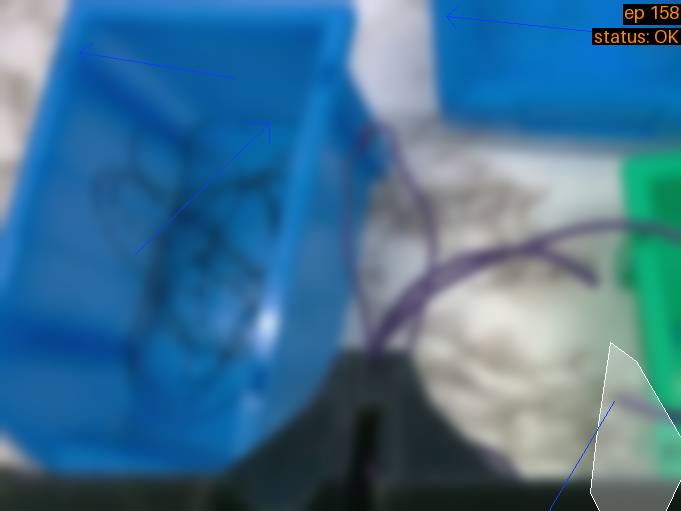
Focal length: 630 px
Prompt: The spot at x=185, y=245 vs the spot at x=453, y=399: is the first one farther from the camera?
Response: Yes

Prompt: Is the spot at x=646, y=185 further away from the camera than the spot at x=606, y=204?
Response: No

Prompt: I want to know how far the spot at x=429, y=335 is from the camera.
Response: 35.2 centimeters

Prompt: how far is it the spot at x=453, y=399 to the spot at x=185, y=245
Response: 19.0 centimeters

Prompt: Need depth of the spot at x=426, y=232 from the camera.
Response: 36.7 centimeters

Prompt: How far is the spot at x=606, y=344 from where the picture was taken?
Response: 32.2 centimeters

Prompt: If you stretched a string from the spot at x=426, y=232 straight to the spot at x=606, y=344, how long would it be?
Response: 11.8 centimeters

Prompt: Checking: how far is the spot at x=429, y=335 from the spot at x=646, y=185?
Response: 14.4 centimeters

